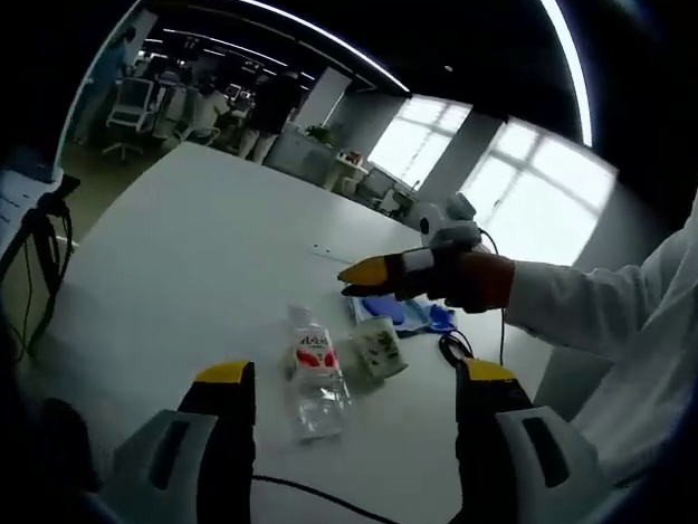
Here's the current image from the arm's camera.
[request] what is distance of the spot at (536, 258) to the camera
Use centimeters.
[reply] 189.1 centimeters.
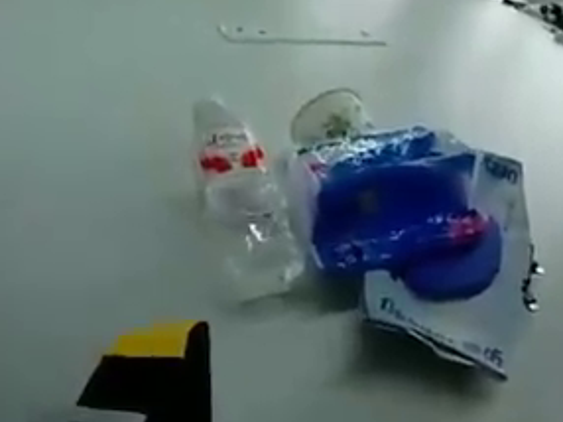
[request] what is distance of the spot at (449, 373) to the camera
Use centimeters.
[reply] 24.7 centimeters.
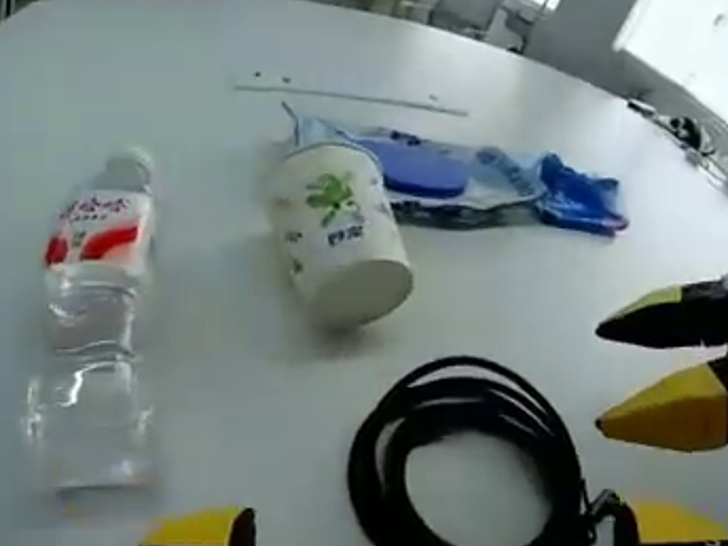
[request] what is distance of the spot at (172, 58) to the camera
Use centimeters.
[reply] 45.3 centimeters.
